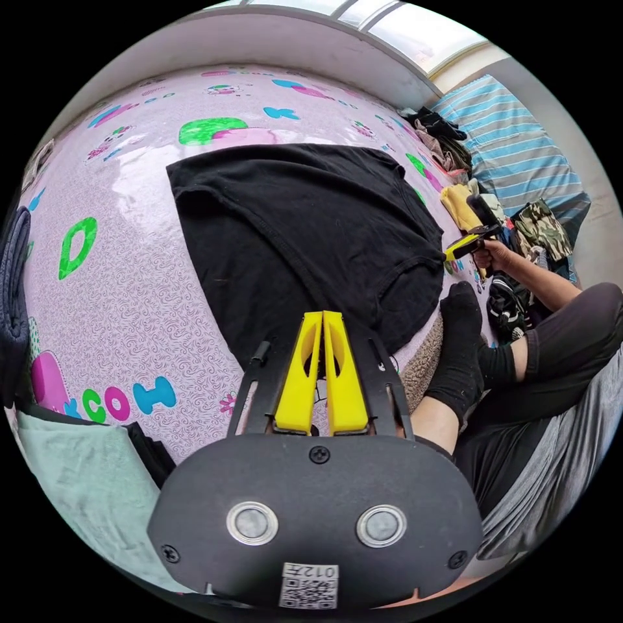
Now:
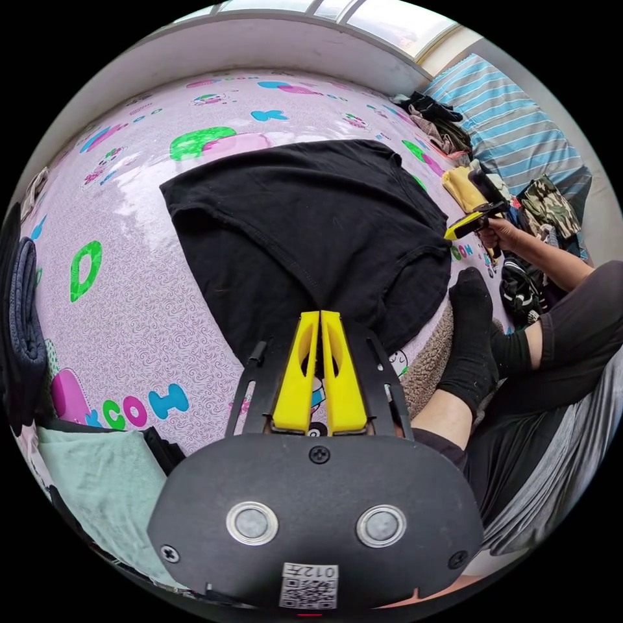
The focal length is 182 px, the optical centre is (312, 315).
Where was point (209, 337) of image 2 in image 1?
[204, 329]
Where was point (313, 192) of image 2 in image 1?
[320, 192]
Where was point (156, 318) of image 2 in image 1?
[147, 305]
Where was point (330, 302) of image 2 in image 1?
[329, 301]
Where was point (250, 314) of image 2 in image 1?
[249, 308]
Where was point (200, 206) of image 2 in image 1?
[207, 189]
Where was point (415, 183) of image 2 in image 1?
[416, 196]
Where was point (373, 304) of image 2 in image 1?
[372, 307]
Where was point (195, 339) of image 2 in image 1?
[188, 330]
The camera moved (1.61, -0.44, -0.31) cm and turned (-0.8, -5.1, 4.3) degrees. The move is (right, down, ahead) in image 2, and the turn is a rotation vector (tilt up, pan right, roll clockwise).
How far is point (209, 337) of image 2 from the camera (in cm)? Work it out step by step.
Match in image 1: (204, 329)
Lens distortion: too large to triangulate
Depth by eye ≈ 16.4 cm
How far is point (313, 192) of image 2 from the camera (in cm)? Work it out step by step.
Match in image 1: (320, 192)
Lens distortion: too large to triangulate
Depth by eye ≈ 22.7 cm
